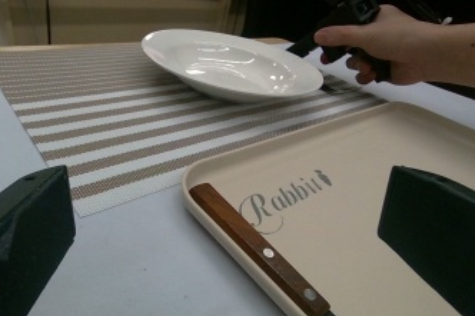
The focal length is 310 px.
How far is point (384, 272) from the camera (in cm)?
18.1
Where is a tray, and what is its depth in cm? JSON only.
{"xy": [301, 182], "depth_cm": 24.0}
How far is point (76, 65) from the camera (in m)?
0.36
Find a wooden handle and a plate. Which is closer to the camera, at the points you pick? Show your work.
Wooden handle: at (236, 226), depth ≈ 17.3 cm
Plate: at (238, 69), depth ≈ 42.1 cm
Depths: 17.3 < 42.1
Answer: wooden handle
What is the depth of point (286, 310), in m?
0.14
